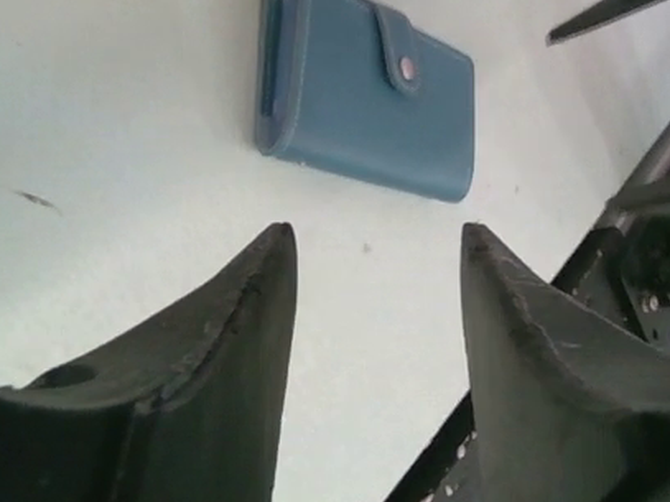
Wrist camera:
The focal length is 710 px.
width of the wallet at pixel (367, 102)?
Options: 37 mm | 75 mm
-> 75 mm
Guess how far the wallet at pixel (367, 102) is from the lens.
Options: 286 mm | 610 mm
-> 286 mm
